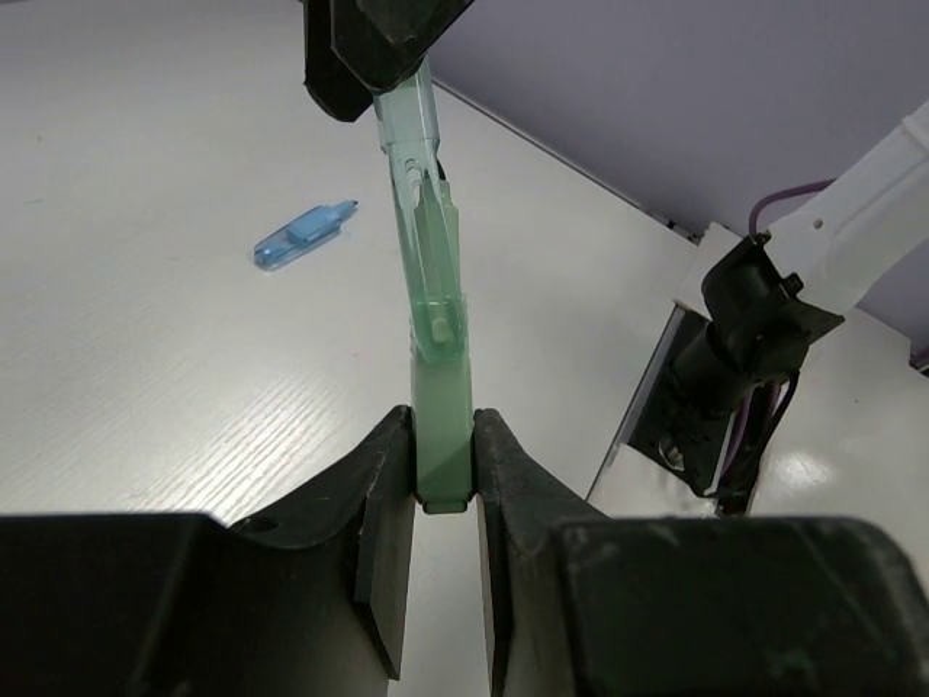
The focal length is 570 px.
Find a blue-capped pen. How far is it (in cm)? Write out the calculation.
Location: (317, 225)
Edges: (297, 218), (315, 247)
Apparent span = √((315 − 297)² + (247 − 218)²) = 34 px
Real span ≈ 2.8 cm
Distance = focal length × real span / apparent span = 570 × 2.8 / 34 = 46.9 cm
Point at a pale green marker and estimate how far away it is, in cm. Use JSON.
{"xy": [427, 214], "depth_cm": 12.1}
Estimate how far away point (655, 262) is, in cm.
62.0
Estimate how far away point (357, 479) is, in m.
0.095
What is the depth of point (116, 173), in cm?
45.2
